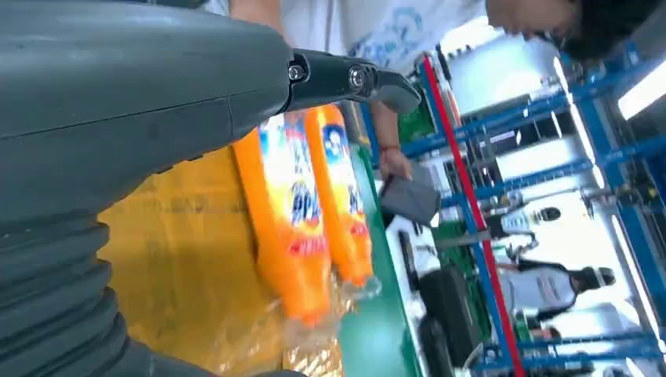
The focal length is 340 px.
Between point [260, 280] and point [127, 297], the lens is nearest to point [127, 297].
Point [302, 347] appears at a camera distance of 38.4cm.
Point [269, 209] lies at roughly 33.3cm from the camera.
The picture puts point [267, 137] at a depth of 34.2cm.
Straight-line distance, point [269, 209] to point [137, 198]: 11.7cm.
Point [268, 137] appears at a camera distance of 34.2cm.
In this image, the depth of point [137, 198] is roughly 25.7cm.
